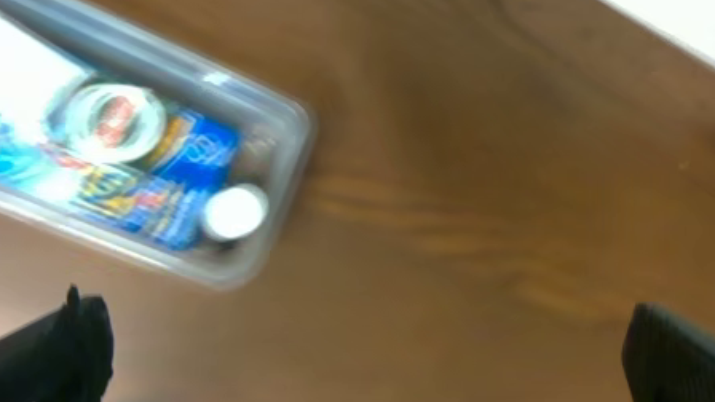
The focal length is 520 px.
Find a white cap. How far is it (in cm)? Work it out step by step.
Location: (235, 209)
Opposite edges: (226, 188), (242, 237)
Span in the image = sqrt((242 - 226)^2 + (237 - 188)^2) = 52 px
Physical span ≈ 3.2 cm
Depth = focal length * physical span / span in the image = 520 * 3.2 / 52 = 32.0 cm
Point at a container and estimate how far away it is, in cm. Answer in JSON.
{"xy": [125, 53], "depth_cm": 43.2}
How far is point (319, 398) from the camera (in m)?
0.42
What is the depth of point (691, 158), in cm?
59.8
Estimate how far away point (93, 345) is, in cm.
9.0
